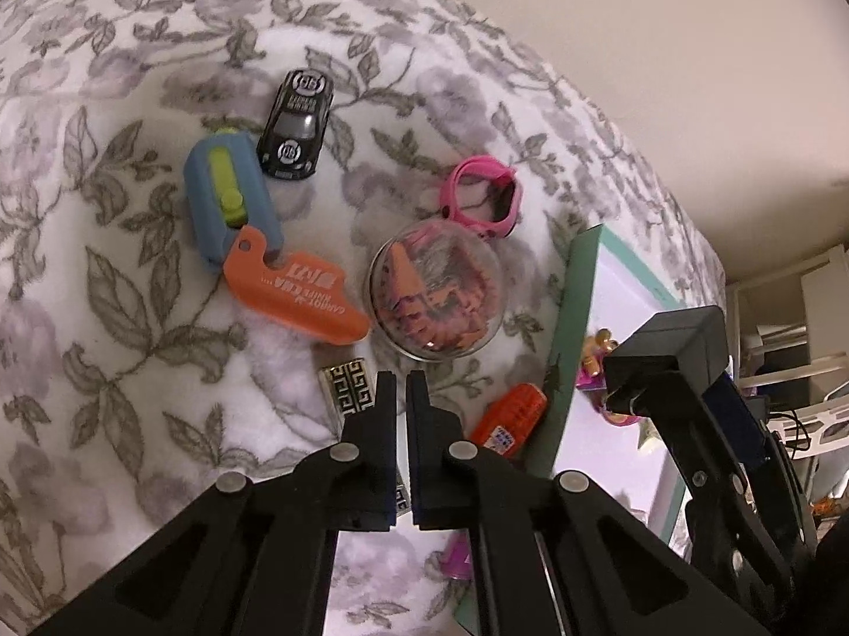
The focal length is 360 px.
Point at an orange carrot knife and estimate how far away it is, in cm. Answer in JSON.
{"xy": [298, 297], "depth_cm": 14.9}
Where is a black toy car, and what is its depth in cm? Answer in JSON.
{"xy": [296, 125], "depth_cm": 16.8}
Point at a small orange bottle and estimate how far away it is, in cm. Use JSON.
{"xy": [514, 414], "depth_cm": 18.2}
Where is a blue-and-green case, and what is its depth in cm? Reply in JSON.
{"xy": [227, 198], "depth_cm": 15.1}
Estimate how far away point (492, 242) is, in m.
0.226
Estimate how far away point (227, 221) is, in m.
0.150
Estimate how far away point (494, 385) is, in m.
0.202
